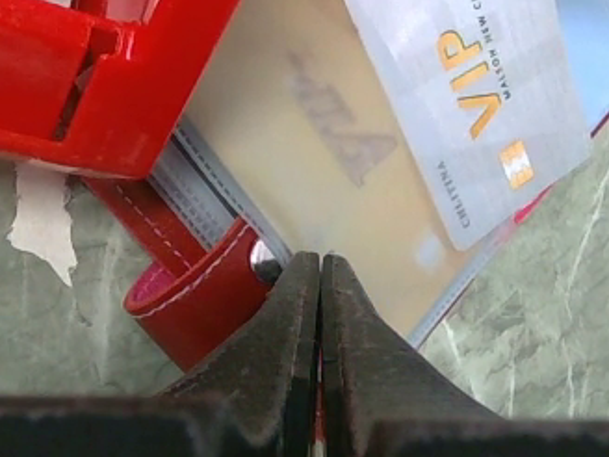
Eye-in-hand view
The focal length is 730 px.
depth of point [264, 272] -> About 5.7 inches.
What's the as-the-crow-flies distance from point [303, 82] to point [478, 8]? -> ~2.1 inches
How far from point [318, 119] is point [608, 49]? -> They're about 3.9 inches apart.
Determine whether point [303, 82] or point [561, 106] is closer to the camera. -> Looks like point [303, 82].
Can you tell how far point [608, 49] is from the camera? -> Around 7.9 inches.
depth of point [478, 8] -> It's about 6.8 inches away.
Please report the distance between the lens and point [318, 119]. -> 6.1 inches.
